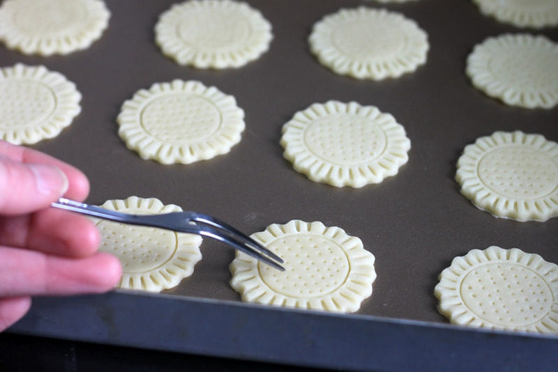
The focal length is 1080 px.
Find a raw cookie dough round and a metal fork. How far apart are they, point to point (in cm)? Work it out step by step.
Raw cookie dough round: at (307, 269), depth ≈ 37.0 cm
Metal fork: at (181, 225), depth ≈ 34.7 cm
Gap in the image plane ≈ 4.4 cm
Depth gap = 37.0 − 34.7 = 2.3 cm
Distance = √(gap in the image plane² + depth gap²) = √(4.4² + 2.3²) = 5.0 cm
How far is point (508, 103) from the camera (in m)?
0.450
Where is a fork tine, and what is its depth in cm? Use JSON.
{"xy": [235, 233], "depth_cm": 35.7}
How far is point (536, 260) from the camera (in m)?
0.377
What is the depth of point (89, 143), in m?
0.427
